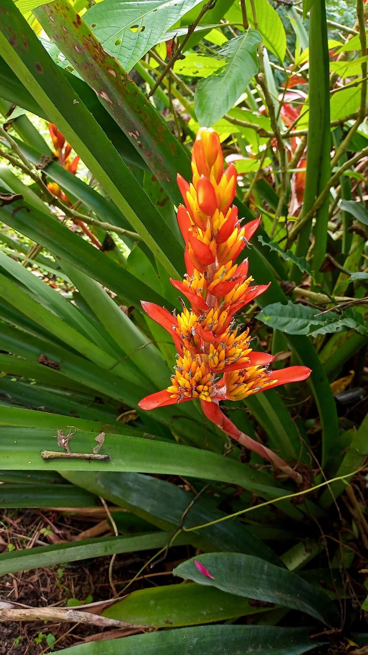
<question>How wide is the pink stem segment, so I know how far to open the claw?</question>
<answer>1.0cm</answer>
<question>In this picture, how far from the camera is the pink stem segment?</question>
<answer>46.0cm</answer>
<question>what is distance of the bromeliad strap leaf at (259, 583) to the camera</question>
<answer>51.8cm</answer>
